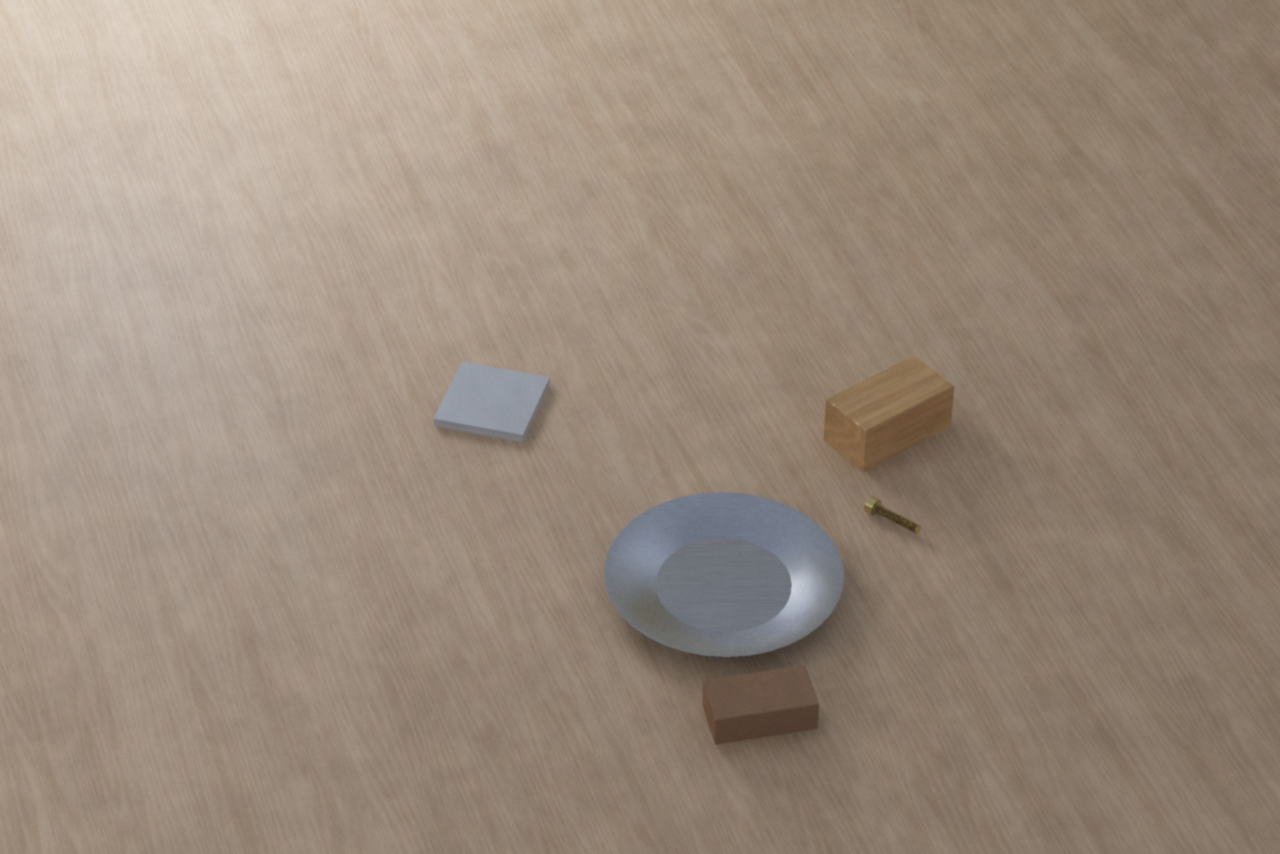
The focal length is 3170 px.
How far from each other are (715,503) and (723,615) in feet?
0.41

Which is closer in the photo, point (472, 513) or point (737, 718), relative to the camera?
point (737, 718)

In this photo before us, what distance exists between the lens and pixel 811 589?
2583mm

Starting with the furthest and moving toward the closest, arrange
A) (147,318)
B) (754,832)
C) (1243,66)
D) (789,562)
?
(1243,66)
(147,318)
(789,562)
(754,832)

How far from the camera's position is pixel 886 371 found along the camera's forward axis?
273.6 cm

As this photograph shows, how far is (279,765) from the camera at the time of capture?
244.8cm

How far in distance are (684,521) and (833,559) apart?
0.434 ft

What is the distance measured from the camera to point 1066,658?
8.327 feet

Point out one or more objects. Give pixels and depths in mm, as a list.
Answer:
- box (760, 704): 2459 mm
- bolt (891, 515): 2652 mm

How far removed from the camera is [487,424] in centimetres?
274.2

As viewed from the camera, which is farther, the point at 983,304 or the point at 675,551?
the point at 983,304

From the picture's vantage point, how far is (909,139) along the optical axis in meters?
3.08

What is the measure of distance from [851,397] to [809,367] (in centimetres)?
11.3

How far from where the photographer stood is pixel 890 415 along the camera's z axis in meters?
2.69

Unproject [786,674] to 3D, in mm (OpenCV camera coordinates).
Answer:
(115, 194, 2484)

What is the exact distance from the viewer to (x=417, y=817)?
240.7 centimetres

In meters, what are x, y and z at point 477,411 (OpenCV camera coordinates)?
(-0.141, -0.013, 2.755)

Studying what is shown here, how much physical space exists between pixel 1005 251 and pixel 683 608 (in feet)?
1.87
